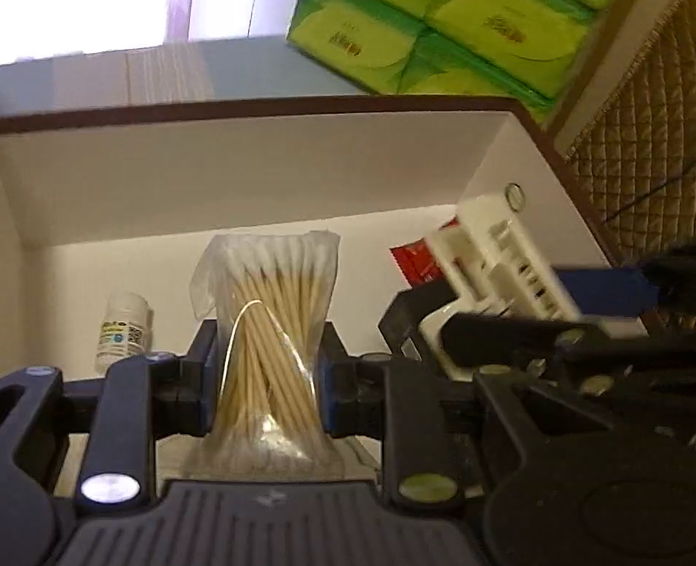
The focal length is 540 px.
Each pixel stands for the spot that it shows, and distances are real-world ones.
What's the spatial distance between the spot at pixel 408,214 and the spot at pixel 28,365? 30 cm.
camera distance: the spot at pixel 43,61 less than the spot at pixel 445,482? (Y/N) N.
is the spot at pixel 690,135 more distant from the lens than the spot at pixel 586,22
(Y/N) Y.
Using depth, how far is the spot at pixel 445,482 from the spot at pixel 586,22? 41 cm.
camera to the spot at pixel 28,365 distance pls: 27 cm.
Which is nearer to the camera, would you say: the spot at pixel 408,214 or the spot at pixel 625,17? The spot at pixel 408,214.
